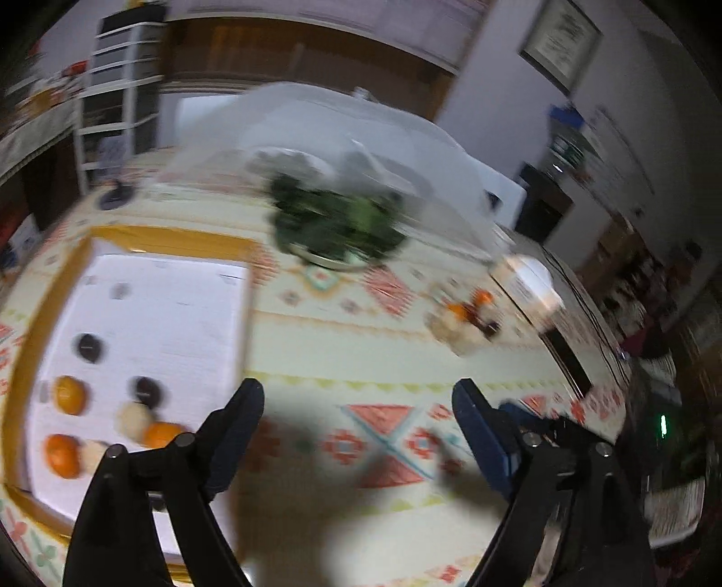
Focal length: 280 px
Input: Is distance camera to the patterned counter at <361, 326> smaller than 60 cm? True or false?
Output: true
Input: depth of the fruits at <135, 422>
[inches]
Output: 5.2
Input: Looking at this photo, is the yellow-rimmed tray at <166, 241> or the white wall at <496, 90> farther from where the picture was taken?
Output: white wall
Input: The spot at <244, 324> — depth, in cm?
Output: 25.8
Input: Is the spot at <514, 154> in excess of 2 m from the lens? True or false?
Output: false
